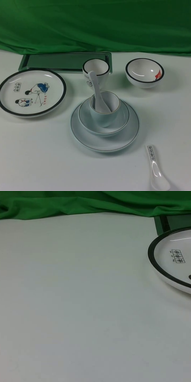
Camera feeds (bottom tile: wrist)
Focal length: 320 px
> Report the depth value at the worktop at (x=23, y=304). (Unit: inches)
Estimated at 15.1 in.
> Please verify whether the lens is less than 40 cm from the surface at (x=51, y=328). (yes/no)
yes
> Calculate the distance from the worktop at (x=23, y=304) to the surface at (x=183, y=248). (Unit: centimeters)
Roughly 24.4 cm.
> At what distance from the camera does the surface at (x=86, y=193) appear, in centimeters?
About 61.8 cm.
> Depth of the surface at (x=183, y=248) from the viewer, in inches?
Approximately 18.5 in.
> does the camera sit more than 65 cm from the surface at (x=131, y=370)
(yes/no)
no
